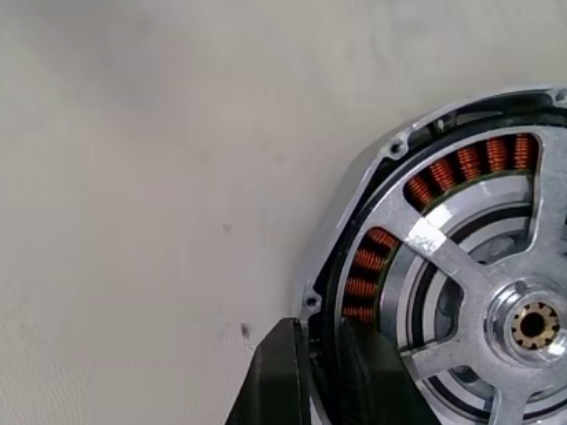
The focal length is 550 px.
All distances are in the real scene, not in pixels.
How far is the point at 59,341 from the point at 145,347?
0.74 inches

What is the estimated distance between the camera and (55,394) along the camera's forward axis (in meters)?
0.117

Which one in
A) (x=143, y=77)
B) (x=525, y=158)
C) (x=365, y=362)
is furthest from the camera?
(x=143, y=77)

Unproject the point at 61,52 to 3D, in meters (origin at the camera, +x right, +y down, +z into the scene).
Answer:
(-0.050, -0.036, 0.123)

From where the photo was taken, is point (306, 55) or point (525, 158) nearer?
point (525, 158)

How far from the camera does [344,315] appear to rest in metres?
0.100

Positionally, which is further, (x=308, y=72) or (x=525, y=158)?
(x=308, y=72)

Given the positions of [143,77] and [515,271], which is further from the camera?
[143,77]

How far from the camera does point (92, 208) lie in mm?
122

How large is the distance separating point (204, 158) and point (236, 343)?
0.146 feet

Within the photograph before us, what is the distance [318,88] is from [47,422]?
102 mm

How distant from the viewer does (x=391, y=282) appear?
0.101 metres

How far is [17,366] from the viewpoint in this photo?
4.53 inches

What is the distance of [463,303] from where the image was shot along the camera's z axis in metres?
0.099

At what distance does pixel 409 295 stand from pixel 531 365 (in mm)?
25

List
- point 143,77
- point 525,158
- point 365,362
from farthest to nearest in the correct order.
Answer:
point 143,77 → point 525,158 → point 365,362

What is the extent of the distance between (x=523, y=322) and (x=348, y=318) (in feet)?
0.106

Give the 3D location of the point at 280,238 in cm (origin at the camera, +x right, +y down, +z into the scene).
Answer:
(-0.1, 0.7, 13.3)

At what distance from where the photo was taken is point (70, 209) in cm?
12.1

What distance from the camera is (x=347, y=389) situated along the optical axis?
0.083 meters

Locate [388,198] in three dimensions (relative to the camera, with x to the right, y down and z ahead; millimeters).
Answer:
(19, -2, 99)

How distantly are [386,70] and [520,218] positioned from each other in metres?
0.060

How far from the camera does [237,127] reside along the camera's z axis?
133mm
